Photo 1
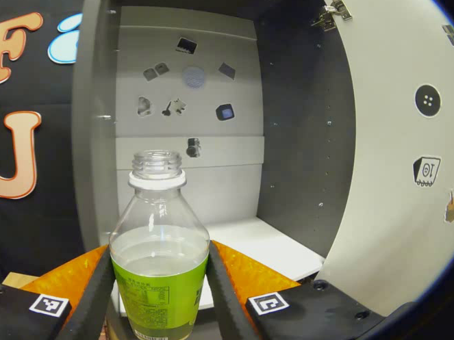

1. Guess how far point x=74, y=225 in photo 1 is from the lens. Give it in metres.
0.531
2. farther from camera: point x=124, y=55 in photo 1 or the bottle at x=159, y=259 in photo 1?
point x=124, y=55 in photo 1
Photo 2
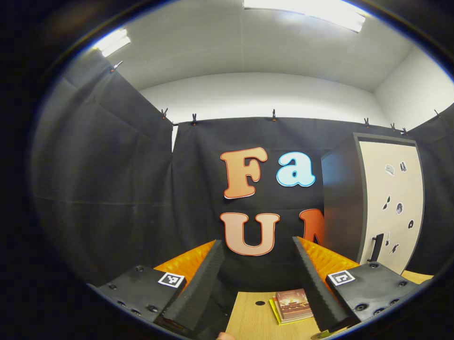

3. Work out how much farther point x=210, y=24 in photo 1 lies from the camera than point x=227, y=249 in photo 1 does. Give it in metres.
0.312
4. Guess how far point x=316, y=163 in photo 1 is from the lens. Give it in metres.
0.398
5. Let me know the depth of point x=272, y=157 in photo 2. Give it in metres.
0.890
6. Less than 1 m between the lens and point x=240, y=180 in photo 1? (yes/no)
Yes
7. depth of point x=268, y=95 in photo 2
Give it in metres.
1.457
